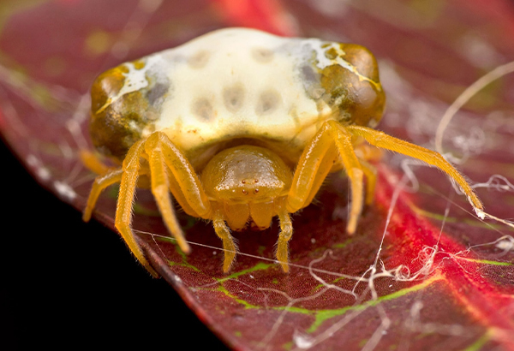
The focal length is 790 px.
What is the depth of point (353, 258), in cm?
2.6
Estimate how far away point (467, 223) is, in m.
0.027
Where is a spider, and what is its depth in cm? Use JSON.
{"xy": [240, 131], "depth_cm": 2.7}
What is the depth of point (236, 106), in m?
0.027
